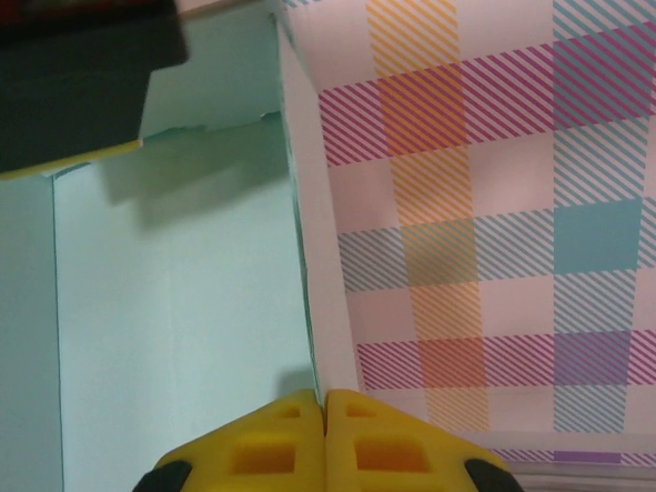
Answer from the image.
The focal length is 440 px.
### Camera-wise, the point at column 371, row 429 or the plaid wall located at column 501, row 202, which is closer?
The point at column 371, row 429 is nearer.

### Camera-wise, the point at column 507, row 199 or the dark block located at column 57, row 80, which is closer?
The dark block located at column 57, row 80 is nearer.

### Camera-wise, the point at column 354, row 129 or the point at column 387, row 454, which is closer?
The point at column 387, row 454 is nearer.

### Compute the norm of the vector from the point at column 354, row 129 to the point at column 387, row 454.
46.4 cm or so.

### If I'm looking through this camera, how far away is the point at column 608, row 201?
The point at column 608, row 201 sits about 49.1 cm away.

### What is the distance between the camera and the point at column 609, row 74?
About 44.0 cm.

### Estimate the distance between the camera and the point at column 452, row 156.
I'd say 49.9 cm.

